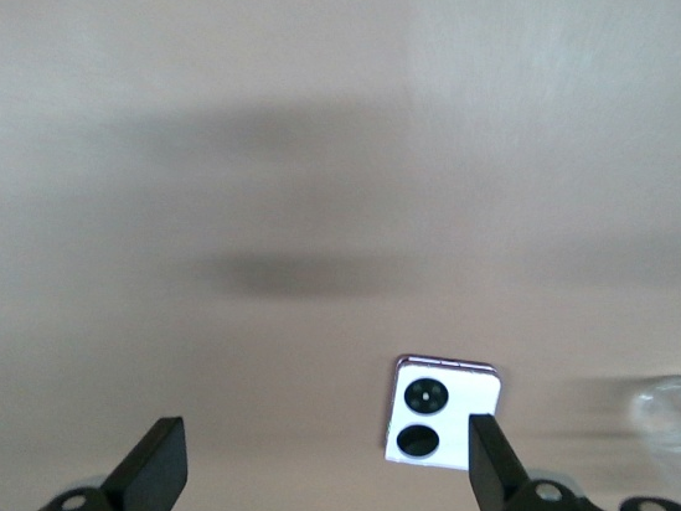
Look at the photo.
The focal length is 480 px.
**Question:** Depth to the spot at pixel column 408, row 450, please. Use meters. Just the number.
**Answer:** 0.378

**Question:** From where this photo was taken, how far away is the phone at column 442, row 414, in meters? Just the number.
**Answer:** 0.365

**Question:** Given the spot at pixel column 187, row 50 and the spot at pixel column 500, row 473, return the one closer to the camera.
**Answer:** spot at pixel column 500, row 473

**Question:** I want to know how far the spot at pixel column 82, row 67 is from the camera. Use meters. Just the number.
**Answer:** 0.325

